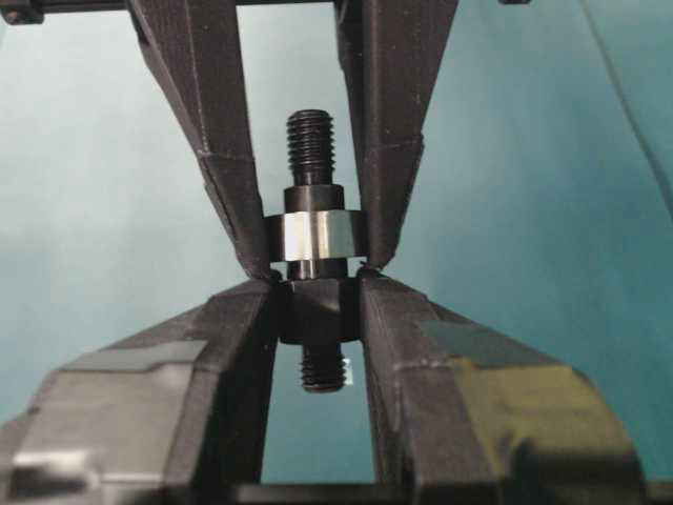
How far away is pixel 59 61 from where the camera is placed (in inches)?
13.87

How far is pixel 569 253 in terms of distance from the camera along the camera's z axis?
0.28 metres

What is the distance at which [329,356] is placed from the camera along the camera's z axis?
157 mm

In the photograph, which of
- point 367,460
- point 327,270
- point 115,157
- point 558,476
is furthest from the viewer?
point 115,157

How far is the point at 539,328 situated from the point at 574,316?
1.5cm

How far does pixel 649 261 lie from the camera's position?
0.910 ft

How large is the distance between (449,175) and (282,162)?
75 mm

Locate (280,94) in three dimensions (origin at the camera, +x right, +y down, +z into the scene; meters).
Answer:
(-0.025, -0.082, 0.332)

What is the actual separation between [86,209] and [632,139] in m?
0.25

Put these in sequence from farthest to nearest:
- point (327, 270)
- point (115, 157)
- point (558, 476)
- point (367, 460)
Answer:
point (115, 157), point (367, 460), point (327, 270), point (558, 476)

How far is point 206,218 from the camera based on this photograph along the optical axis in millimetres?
304

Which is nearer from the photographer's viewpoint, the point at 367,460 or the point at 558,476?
the point at 558,476

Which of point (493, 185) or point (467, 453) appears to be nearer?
point (467, 453)

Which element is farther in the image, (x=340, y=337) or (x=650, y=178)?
(x=650, y=178)

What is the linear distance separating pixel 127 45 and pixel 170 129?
0.06m

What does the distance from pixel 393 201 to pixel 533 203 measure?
17.5 centimetres

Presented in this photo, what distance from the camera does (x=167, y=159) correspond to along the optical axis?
32.0 cm

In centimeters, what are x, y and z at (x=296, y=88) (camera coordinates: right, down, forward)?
(-1.8, -8.4, 33.3)

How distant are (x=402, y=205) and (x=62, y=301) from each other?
201mm

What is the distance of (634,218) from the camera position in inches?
11.26

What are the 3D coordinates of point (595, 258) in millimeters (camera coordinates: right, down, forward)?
(108, -2, 280)

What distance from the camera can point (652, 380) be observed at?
0.26 m

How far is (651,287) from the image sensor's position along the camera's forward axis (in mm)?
273
